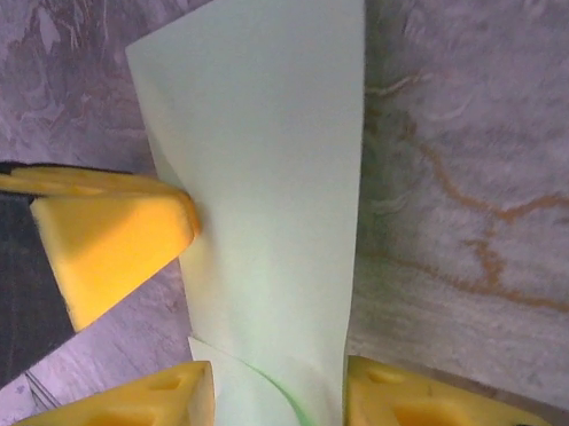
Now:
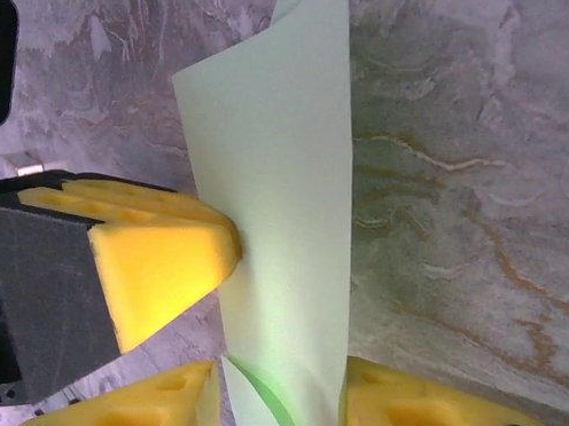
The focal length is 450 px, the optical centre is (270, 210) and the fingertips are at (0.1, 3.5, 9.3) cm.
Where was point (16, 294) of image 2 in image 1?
out of view
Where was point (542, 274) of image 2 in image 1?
[481, 186]
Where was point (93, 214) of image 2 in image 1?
[38, 191]
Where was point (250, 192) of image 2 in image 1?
[208, 161]
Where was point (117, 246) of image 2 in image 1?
[62, 218]
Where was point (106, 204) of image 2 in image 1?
[54, 184]
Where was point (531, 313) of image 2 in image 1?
[475, 230]
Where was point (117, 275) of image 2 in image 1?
[64, 248]
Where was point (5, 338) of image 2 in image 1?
out of view
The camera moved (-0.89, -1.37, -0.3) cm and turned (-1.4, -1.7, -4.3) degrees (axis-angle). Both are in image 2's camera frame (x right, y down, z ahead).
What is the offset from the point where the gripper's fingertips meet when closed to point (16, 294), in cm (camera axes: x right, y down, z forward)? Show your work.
In image 1: out of view, so can't triangulate
Estimated depth ≈ 12.0 cm
Right of the camera = (x - centre x) · depth / focal length = (16 - 270) · 12.0 / 450 = -6.8 cm
Down from the camera = (y - centre y) · depth / focal length = (294 - 210) · 12.0 / 450 = 2.2 cm
From the fingertips = (right, down, depth) - fingertips = (-6.8, 2.2, 12.0) - (0.1, 3.5, 9.3) = (-6.9, -1.3, 2.7) cm
If I closed now, would that point be between the fingertips? no
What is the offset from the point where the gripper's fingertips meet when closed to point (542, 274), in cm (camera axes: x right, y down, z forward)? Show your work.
In image 1: (481, 186)
Lens distortion: small
Without the rotation = (481, 186) rotated by (1.4, 1.7, 4.3) degrees = (499, 191)
Shift in y = 191 - 274 = -83 px
Pixels from centre = 191 - 210 = -19 px
Depth = (focal length · move down - pixels from centre · move ahead) / shift = (450 · (-1.37) - (-19) · (-0.3)) / (-83) = (-616.5 - 5.7) / (-83) = -622.2 / (-83) = 7.5 cm
Right of the camera = (x - centre x) · depth / focal length = (542 - 270) · 7.5 / 450 = 4.5 cm
Down from the camera = (y - centre y) · depth / focal length = (274 - 210) · 7.5 / 450 = 1.1 cm
From the fingertips = (right, down, depth) - fingertips = (4.5, 1.1, 7.5) - (0.1, 3.5, 9.3) = (4.4, -2.4, -1.8) cm
If I closed now, would that point be between the fingertips? no
